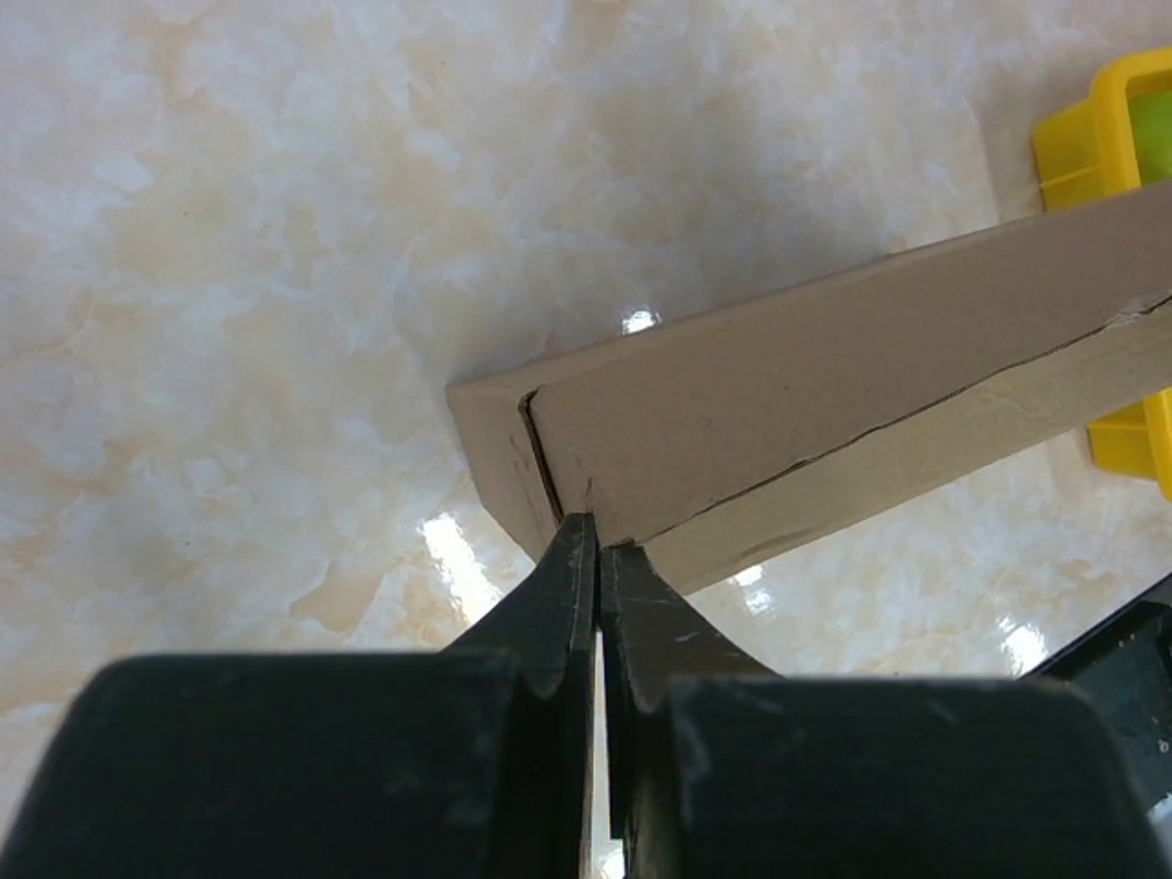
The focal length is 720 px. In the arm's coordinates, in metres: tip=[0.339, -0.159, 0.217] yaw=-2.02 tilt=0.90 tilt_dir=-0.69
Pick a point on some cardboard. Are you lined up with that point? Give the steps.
Cardboard: pixel (722, 438)
Where the gripper would land if lowered straight down: (493, 482)
Gap right in the picture ≈ 0.031 m
Gap up in the picture ≈ 0.019 m
Picture right, in the arm's axes = (cos(yaw), sin(yaw)) = (cos(-2.02), sin(-2.02)) = (-0.434, -0.901)
Picture up, in the arm's axes = (-sin(yaw), cos(yaw)) = (0.901, -0.434)
Move = gap right × picture right + gap up × picture up = 0.031 × (-0.434, -0.901) + 0.019 × (0.901, -0.434) = (0.004, -0.036) m
New position = tip + move = (0.339, -0.159) + (0.004, -0.036) = (0.343, -0.195) m
Distance to move = √(0.004² + (-0.036)²) = 0.036 m
Lined up (within 0.02 m)? 0.036 ≥ 0.02, so no
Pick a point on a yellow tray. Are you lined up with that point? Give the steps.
Yellow tray: pixel (1085, 147)
Where the gripper would land if lowered straight down: (493, 482)
Gap right in the picture ≈ 0.324 m
Gap up in the picture ≈ 0.178 m
Picture right, in the arm's axes = (cos(yaw), sin(yaw)) = (cos(-2.02), sin(-2.02)) = (-0.434, -0.901)
Picture up, in the arm's axes = (-sin(yaw), cos(yaw)) = (0.901, -0.434)
Move = gap right × picture right + gap up × picture up = 0.324 × (-0.434, -0.901) + 0.178 × (0.901, -0.434) = (0.020, -0.369) m
New position = tip + move = (0.339, -0.159) + (0.020, -0.369) = (0.359, -0.528) m
Distance to move = √(0.020² + (-0.369)²) = 0.370 m
Lined up (within 0.02 m)? 0.370 ≥ 0.02, so no
